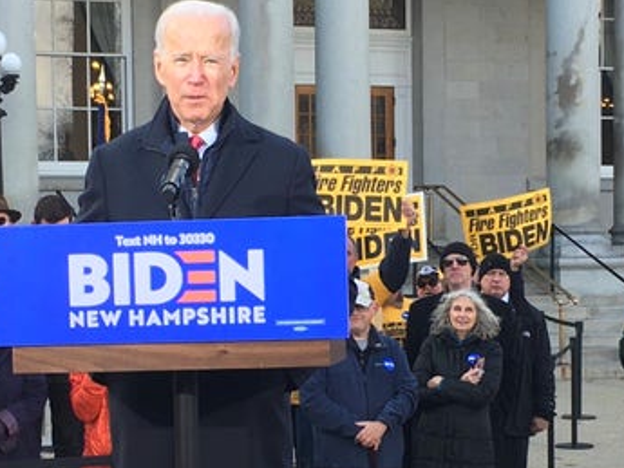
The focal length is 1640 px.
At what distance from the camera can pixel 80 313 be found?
3.58 metres

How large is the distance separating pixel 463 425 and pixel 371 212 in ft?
14.4

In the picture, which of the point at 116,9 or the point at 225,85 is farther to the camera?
the point at 116,9

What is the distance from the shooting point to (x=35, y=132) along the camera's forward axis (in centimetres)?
2200

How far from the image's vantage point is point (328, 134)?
23.4 meters

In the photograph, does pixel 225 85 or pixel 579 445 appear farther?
pixel 579 445

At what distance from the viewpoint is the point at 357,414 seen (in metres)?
8.97

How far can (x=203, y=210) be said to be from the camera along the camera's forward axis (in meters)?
3.87

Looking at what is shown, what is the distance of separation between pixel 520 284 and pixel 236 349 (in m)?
8.38

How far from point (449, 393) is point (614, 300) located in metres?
15.4

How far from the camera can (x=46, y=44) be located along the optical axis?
27.3 metres

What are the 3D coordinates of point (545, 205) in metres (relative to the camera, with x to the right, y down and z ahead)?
(2.32, -0.29, 16.59)

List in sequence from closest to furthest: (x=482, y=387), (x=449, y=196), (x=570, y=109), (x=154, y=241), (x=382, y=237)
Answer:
(x=154, y=241) < (x=482, y=387) < (x=382, y=237) < (x=570, y=109) < (x=449, y=196)

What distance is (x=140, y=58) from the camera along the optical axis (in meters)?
27.6

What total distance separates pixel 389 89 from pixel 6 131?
9832mm

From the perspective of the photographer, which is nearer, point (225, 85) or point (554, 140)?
point (225, 85)

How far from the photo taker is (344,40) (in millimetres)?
23341

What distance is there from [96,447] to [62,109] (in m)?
19.5

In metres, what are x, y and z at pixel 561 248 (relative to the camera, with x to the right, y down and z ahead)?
(3.73, 0.22, 24.90)

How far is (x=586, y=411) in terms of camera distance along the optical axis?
723 inches

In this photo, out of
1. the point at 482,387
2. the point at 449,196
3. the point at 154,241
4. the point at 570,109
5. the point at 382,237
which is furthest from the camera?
the point at 449,196

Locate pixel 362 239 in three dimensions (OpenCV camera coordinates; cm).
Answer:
(42, 4, 1360)

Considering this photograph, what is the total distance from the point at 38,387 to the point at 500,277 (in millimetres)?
3403
